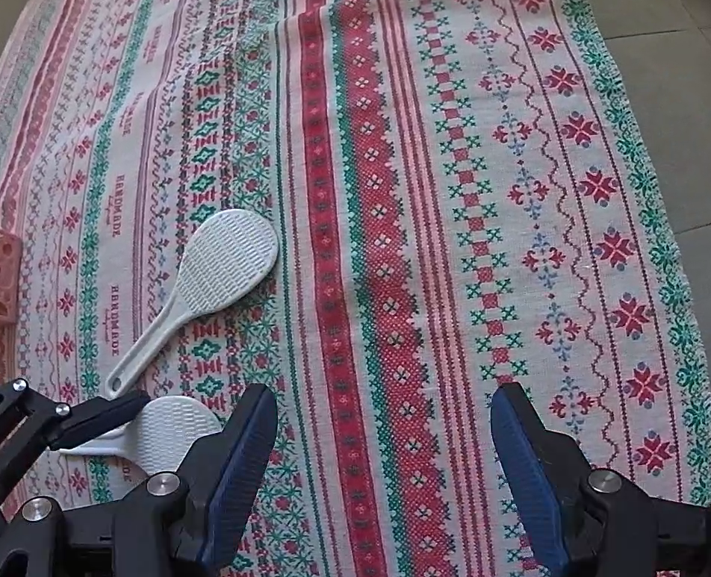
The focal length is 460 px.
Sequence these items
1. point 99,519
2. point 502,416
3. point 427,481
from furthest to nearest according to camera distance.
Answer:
point 427,481 → point 502,416 → point 99,519

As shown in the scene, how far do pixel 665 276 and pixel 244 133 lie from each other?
8.74 inches

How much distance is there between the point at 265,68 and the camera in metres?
0.244

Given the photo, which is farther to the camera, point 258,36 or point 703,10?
point 703,10

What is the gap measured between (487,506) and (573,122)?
17.3cm

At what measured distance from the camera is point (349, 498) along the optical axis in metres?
0.185

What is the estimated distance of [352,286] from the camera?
0.657ft

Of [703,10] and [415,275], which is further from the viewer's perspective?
[703,10]

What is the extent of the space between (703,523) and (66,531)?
120mm

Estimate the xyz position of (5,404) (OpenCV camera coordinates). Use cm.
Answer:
(-17.3, 5.7, 17.1)

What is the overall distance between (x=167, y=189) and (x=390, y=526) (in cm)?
21.3

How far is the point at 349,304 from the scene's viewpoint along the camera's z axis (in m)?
0.201

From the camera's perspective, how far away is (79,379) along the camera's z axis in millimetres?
244

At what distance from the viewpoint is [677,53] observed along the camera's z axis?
18.55 inches

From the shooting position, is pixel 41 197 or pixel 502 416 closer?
pixel 502 416

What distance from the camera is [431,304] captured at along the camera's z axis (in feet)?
0.625

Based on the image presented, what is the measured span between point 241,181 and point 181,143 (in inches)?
2.31

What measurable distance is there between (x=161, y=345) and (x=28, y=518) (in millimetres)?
168

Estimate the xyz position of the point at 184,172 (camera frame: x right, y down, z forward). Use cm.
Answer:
(-10.0, -6.6, 24.7)

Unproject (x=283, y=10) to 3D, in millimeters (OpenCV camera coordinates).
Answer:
(-50, -181, 259)

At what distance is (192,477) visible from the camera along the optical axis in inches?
3.16

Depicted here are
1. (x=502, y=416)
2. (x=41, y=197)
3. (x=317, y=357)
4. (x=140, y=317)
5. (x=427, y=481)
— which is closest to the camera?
(x=502, y=416)

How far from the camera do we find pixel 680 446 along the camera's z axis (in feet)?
0.473
